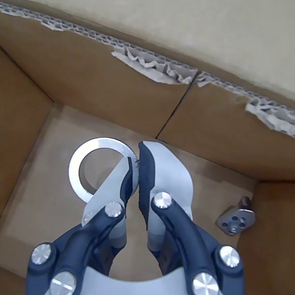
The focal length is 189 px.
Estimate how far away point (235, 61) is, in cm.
8.6
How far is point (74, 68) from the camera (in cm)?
13.2
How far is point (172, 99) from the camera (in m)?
0.125
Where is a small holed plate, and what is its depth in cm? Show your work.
Position in the image: (235, 223)
Opposite edges: (222, 230), (252, 207)
Size in the image = sqrt((252 - 222)^2 + (230 - 207)^2) = 38 px
Real size: about 4.6 cm
Depth = focal length * real size / size in the image = 189 * 4.6 / 38 = 22.9 cm
